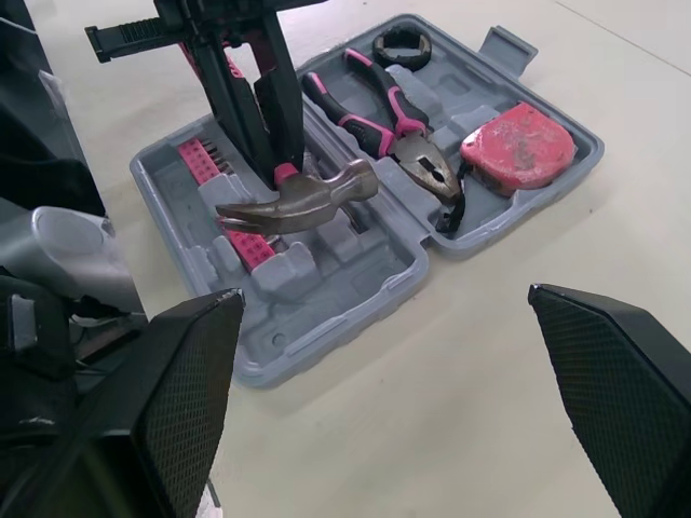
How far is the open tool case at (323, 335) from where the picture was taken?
21.4cm
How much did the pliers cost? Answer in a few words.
Can't tell from the photo.
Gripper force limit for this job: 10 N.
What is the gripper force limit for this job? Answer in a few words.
10 N
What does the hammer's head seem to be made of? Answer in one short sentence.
It seems to be made of metal.
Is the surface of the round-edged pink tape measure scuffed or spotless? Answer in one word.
Scuffed
